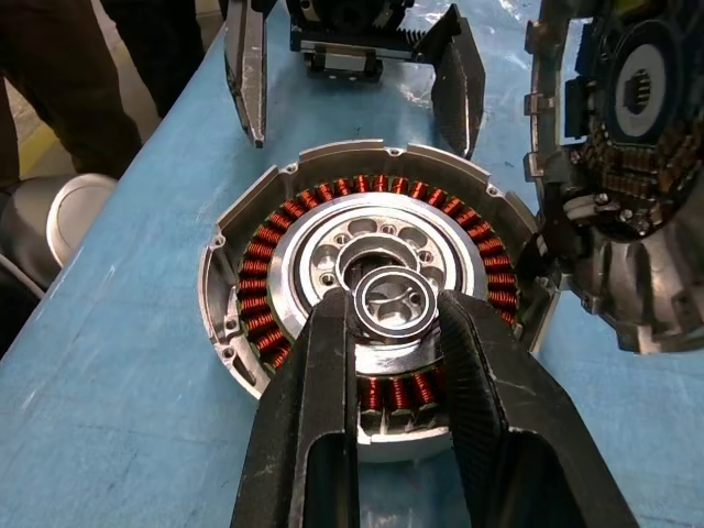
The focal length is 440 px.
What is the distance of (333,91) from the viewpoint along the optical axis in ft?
0.714

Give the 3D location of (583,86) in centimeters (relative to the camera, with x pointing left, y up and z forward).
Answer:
(-5.5, 4.2, 10.0)

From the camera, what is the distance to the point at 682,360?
140mm

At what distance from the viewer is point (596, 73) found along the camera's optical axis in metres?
0.096

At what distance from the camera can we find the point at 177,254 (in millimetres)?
162

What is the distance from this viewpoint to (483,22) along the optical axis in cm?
25.9

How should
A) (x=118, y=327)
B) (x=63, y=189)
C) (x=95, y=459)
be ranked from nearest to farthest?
(x=95, y=459) < (x=118, y=327) < (x=63, y=189)

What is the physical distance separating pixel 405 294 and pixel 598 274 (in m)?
0.043

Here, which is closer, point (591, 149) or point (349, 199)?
point (591, 149)

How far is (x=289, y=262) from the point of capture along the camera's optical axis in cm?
11.6

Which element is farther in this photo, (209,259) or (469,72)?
(469,72)

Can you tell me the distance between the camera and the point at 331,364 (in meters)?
0.071

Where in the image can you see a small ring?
(394, 301)

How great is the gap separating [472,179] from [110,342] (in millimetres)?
127

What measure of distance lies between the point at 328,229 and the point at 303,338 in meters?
0.048

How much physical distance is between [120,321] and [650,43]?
15.9cm

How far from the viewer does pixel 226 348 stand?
10.4 cm

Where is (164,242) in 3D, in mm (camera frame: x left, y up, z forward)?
(69, 8, 165)
